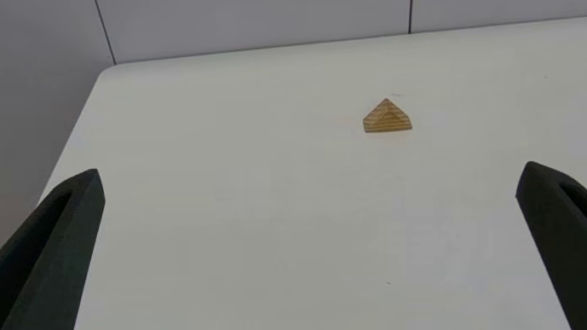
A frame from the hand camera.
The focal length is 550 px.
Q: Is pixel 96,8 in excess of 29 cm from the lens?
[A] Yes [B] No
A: [A] Yes
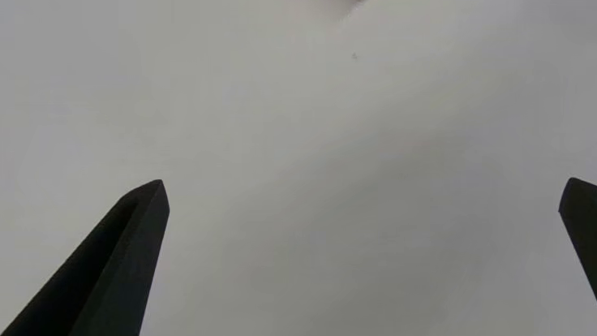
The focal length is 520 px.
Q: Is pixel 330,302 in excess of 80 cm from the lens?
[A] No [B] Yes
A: [A] No
